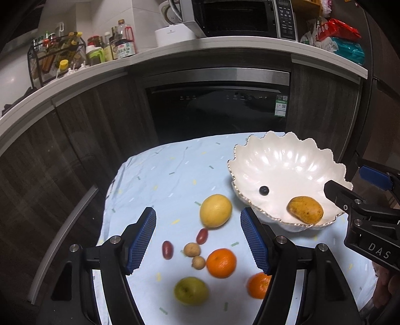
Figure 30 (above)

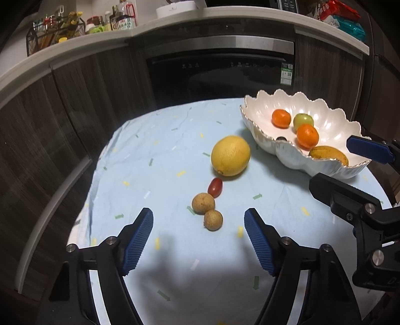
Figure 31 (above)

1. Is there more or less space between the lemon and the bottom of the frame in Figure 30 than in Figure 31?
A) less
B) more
A)
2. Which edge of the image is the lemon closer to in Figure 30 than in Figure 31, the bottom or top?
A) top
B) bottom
B)
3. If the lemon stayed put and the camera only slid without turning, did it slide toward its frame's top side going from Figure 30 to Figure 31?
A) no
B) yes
A)
